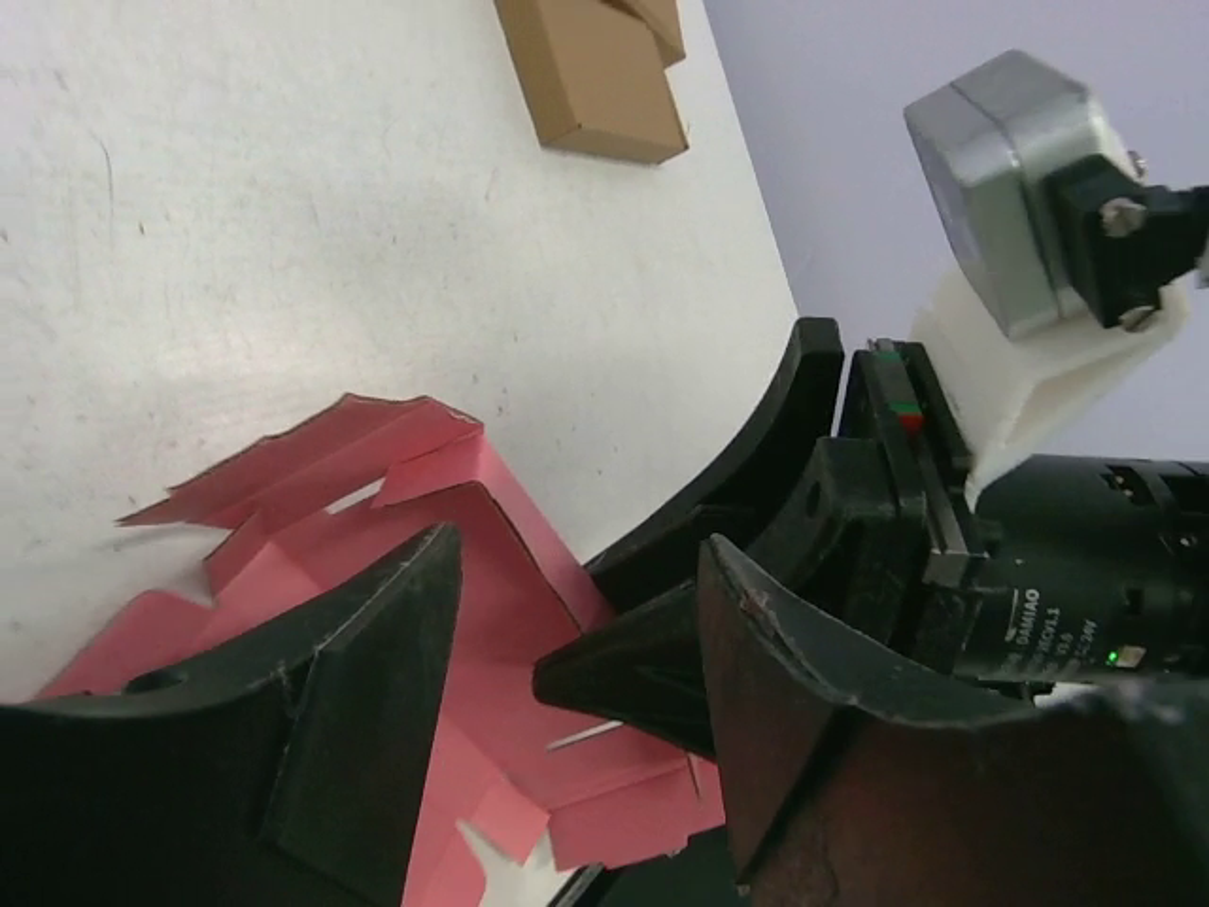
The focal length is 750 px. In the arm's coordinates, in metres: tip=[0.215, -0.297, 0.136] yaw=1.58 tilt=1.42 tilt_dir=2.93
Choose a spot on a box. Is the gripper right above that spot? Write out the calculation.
Box: pixel (586, 57)
Going straight down, the gripper lands at: (242, 618)
Offset right in the picture ≈ 0.105 m
Offset up in the picture ≈ 0.321 m
Picture right, in the arm's axes = (cos(yaw), sin(yaw)) = (cos(1.58), sin(1.58)) = (-0.009, 1.000)
Picture up, in the arm's axes = (-sin(yaw), cos(yaw)) = (-1.000, -0.009)
Move = offset right · picture right + offset up · picture up = 0.105 · (-0.009, 1.000) + 0.321 · (-1.000, -0.009) = (-0.322, 0.102) m
Goal = tip + move = (0.215, -0.297) + (-0.322, 0.102) = (-0.107, -0.195) m
Length of the move = √((-0.322)² + 0.102²) = 0.338 m
Lined up (within 0.02 m)? 0.338 ≥ 0.02, so no
